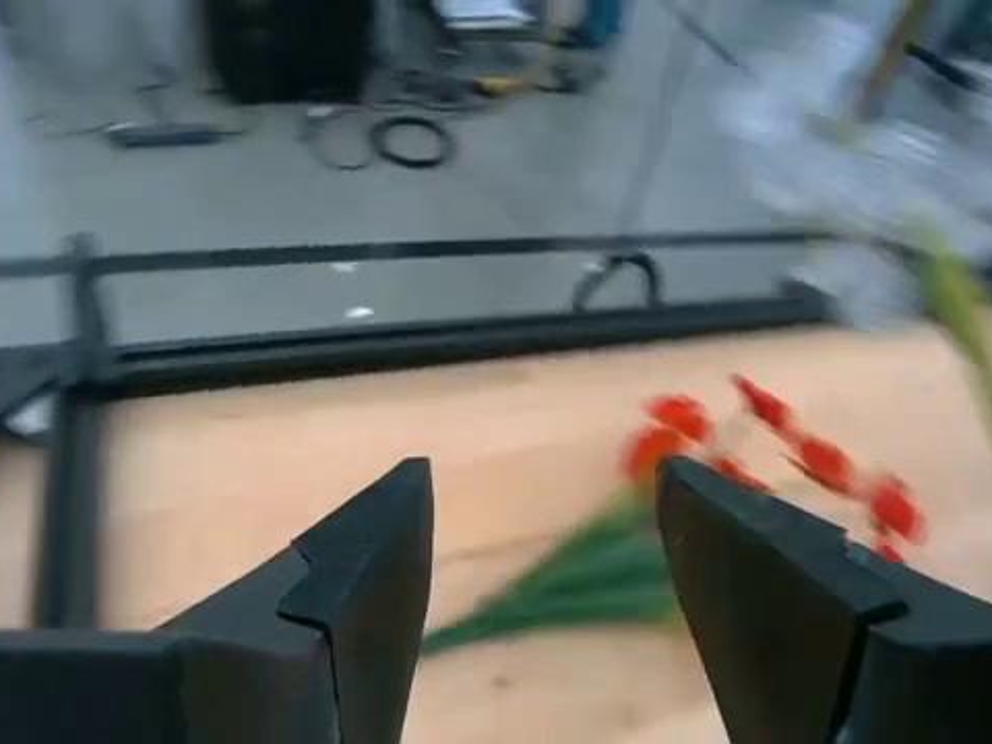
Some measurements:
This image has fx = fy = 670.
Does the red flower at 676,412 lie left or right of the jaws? right
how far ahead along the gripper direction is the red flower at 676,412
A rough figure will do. 23 cm
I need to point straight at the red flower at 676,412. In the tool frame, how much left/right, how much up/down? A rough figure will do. 9 cm to the right, 8 cm down
